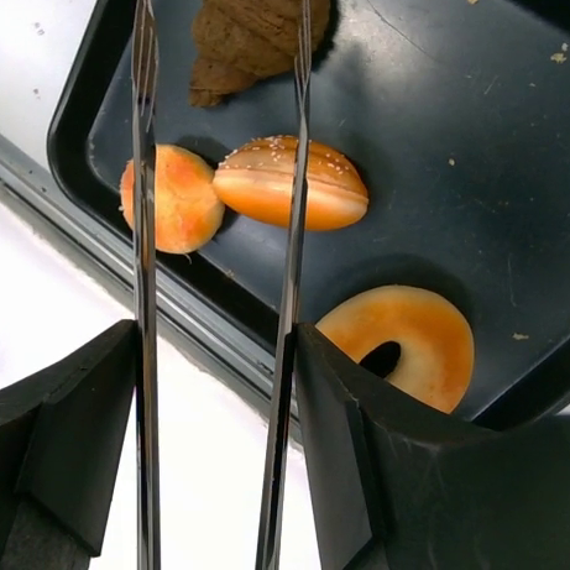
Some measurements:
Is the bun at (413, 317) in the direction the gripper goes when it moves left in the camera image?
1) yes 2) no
2
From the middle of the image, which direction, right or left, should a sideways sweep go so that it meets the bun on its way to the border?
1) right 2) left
1
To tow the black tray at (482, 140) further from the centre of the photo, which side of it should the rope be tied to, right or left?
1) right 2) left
1
